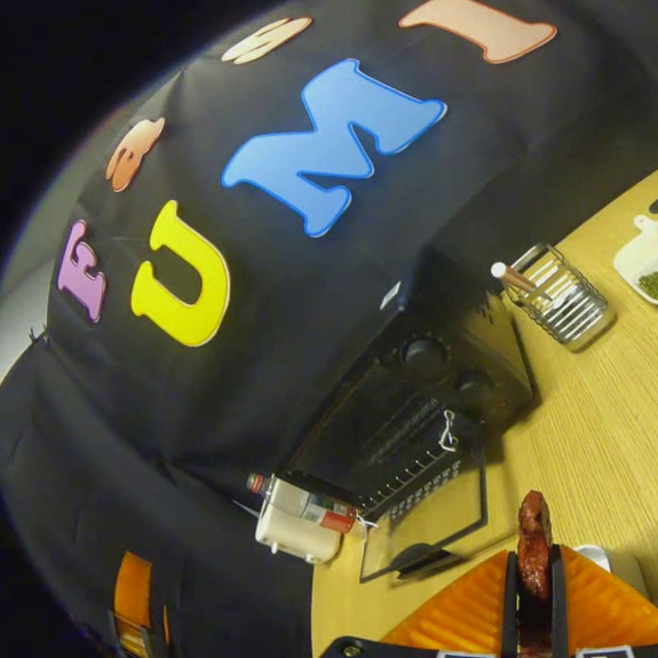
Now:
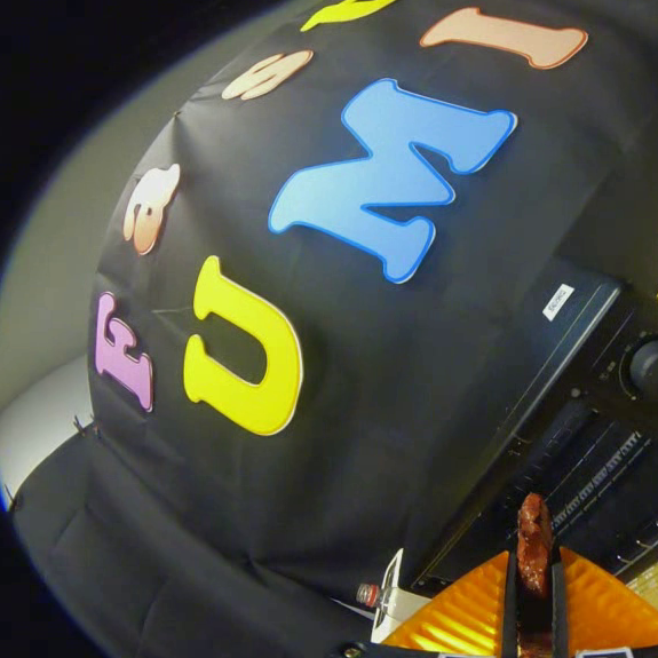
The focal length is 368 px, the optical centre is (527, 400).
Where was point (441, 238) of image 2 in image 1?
[354, 205]
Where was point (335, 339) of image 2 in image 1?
[259, 275]
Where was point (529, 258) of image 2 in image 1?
[420, 230]
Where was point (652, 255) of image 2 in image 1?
[515, 247]
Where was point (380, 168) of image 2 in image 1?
[319, 142]
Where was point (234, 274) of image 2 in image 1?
[186, 216]
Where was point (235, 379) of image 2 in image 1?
[174, 299]
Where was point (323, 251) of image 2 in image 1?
[260, 205]
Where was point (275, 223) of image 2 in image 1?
[227, 179]
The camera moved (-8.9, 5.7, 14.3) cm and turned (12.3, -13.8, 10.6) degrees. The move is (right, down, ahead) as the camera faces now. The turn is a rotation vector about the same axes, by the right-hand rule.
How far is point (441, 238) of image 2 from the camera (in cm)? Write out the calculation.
In image 1: (354, 205)
Lens distortion: too large to triangulate
Depth by eye ≈ 46.9 cm
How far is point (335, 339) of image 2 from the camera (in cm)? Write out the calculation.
In image 1: (259, 275)
Lens distortion: too large to triangulate
Depth by eye ≈ 53.0 cm
